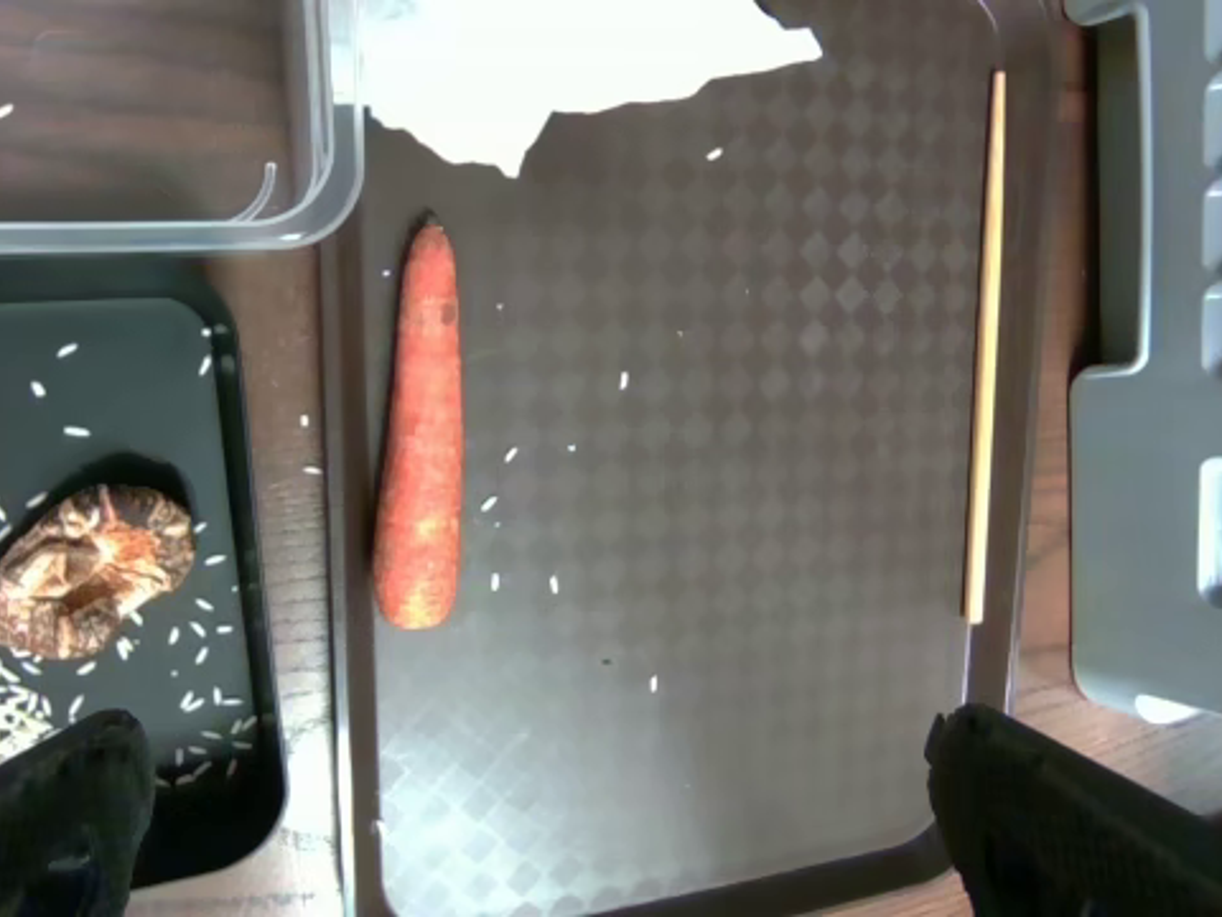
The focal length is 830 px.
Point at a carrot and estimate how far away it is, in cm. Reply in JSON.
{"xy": [421, 492], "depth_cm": 27.6}
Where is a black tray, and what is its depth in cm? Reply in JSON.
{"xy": [630, 747], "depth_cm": 33.6}
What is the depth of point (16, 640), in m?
0.245
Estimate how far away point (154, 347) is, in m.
0.263
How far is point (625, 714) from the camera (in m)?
0.333
